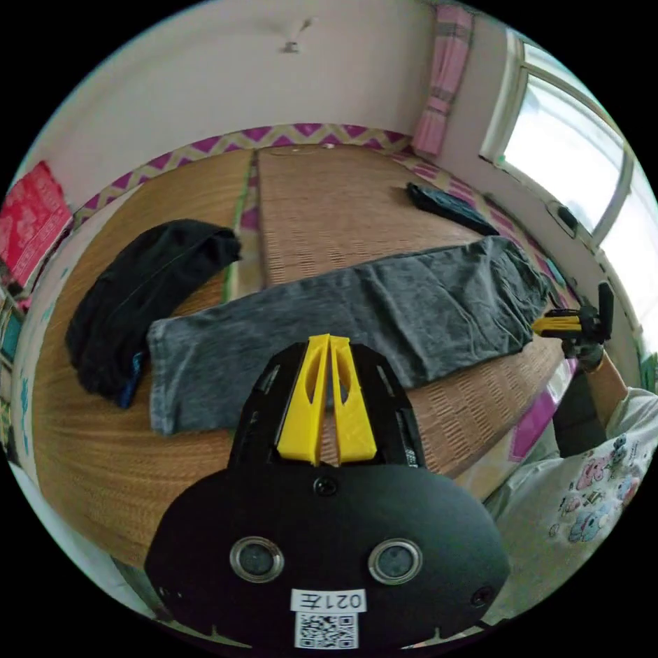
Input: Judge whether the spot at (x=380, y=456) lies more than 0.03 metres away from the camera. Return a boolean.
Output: true
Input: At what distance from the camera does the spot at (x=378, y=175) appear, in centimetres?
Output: 82.5 centimetres
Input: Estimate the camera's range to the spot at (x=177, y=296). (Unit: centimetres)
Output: 29.6 centimetres
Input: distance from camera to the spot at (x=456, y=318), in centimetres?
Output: 36.5 centimetres
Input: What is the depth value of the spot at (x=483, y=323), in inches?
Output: 14.2 inches
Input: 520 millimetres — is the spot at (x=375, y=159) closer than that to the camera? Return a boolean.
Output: false
